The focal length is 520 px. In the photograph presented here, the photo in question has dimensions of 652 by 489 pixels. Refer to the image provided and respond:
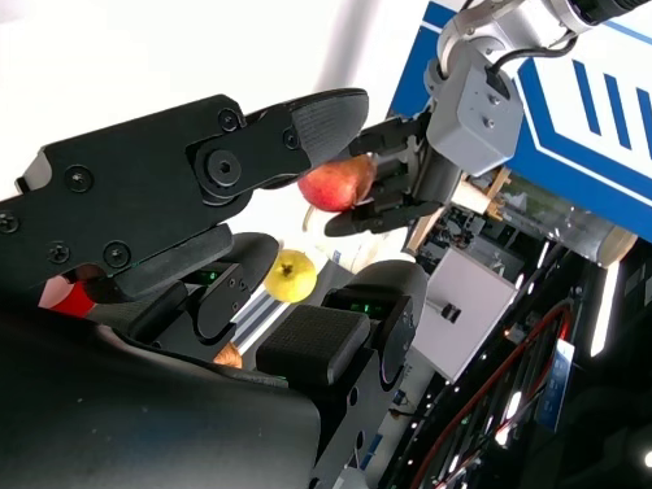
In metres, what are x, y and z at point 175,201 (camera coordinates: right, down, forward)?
(-0.023, -0.007, 0.078)

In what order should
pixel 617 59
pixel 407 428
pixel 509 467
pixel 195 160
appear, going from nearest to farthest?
pixel 195 160 < pixel 617 59 < pixel 509 467 < pixel 407 428

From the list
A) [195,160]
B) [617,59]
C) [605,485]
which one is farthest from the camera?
[605,485]

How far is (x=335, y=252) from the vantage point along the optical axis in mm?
598

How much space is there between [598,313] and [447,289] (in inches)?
128.56

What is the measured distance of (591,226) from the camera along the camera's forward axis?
4.725 feet

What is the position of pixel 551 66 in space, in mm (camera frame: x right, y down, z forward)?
(466, -368, 1072)

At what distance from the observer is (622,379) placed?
3.517 meters

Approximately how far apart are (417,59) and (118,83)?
1.096 m

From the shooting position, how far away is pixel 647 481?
268.8 cm

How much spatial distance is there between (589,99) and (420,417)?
13.978ft

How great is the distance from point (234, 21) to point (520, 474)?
14.116 feet

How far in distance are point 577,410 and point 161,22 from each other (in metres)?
4.170

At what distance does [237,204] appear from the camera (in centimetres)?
8.7

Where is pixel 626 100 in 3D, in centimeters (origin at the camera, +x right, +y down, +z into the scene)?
(58.3, -28.0, 100.2)

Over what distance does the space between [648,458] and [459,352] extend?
1928mm

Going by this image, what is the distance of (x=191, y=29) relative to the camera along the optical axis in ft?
0.896

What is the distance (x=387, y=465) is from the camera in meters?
4.603

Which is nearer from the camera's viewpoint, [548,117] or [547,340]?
[548,117]

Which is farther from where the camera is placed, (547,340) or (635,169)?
(547,340)

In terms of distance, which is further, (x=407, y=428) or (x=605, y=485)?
(x=407, y=428)

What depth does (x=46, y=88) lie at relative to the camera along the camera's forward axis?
0.686ft

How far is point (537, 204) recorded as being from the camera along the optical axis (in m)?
1.504
